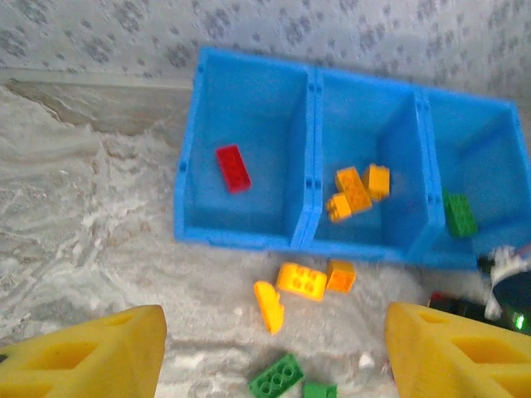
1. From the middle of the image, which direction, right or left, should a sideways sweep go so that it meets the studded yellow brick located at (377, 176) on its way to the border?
right
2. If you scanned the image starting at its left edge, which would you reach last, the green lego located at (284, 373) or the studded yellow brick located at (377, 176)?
the studded yellow brick
